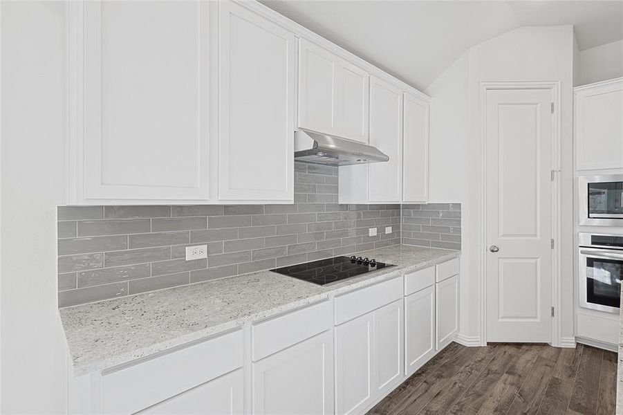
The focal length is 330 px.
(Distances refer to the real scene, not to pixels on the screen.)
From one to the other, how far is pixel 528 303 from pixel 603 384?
0.81 meters

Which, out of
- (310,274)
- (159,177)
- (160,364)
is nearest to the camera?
(160,364)

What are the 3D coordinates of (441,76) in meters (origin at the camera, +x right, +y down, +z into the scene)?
(1.35, -1.36, 3.43)

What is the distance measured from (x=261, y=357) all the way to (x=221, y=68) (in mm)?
1430

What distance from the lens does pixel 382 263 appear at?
8.37 ft

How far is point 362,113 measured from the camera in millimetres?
2578

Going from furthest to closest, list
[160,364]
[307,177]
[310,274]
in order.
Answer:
[307,177]
[310,274]
[160,364]

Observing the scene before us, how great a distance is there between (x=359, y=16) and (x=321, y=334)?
224 centimetres

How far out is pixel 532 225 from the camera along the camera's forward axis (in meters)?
3.18

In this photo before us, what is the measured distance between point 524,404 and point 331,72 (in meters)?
2.68

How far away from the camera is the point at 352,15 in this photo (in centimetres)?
242

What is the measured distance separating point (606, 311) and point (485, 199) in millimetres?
1434

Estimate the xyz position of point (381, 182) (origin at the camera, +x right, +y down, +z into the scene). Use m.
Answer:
(0.60, -0.21, 2.85)

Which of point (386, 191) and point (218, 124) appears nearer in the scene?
point (218, 124)

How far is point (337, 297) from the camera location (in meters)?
1.95

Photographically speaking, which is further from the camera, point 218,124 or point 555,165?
point 555,165

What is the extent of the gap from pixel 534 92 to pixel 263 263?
119 inches

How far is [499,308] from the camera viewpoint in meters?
3.25

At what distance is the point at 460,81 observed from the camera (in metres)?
3.30

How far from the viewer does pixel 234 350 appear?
4.69 feet

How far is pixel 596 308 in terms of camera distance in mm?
3057

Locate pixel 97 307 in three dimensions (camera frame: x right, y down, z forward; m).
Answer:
(-1.00, 0.47, 1.53)

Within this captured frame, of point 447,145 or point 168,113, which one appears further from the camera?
point 447,145
